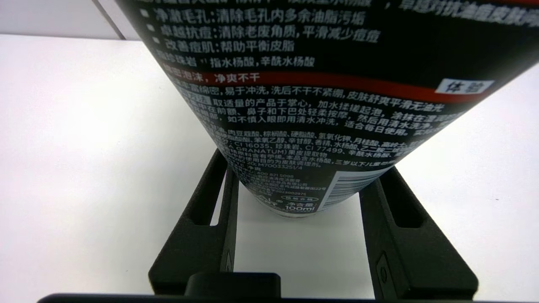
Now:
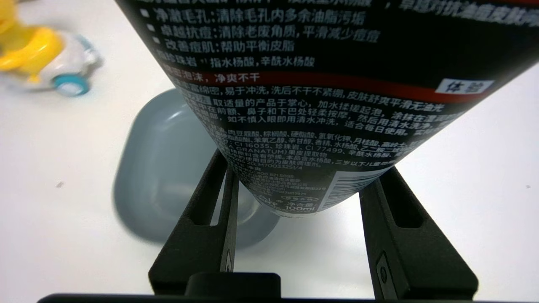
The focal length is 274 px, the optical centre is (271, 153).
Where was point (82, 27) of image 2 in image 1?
out of view
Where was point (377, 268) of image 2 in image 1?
on the gripper
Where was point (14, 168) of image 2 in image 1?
out of view
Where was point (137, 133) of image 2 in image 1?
out of view
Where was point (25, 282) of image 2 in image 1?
out of view
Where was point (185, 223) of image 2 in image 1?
on the gripper
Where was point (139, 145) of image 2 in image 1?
out of view
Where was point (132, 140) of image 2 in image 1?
out of view
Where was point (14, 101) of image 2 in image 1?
out of view
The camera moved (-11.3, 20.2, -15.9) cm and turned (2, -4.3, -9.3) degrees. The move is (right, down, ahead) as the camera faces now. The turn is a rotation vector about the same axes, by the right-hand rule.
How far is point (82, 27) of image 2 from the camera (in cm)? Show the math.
Same point in image 1: out of view, so can't triangulate
Depth ≈ 30.3 cm
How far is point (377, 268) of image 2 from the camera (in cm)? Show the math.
Same point in image 1: it moves with the camera, so can't triangulate
Depth ≈ 9.0 cm
